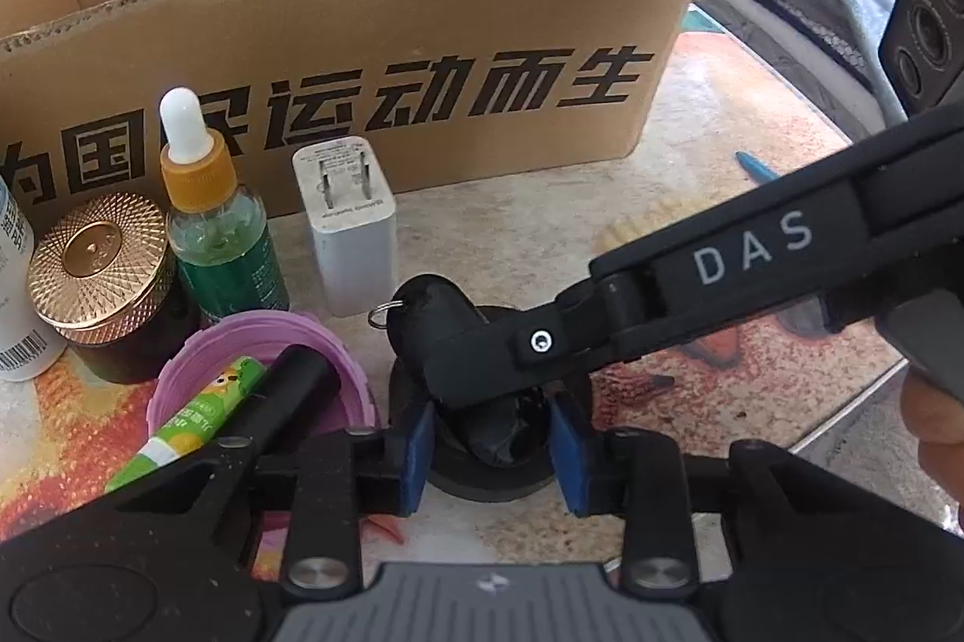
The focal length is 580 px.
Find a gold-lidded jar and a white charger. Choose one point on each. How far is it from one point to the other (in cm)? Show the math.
Gold-lidded jar: pixel (105, 284), depth ≈ 15.4 cm
White charger: pixel (346, 193), depth ≈ 18.3 cm
Gap across the image ≈ 8.0 cm
Depth gap = 18.3 - 15.4 = 2.9 cm
Straight-line distance = √(gap across the image² + depth gap²) = √(8.0² + 2.9²) = 8.5 cm
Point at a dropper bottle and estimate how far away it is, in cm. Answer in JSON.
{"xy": [216, 221], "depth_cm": 15.8}
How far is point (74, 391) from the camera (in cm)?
17.4
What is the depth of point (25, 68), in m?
0.13
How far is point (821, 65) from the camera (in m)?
0.41
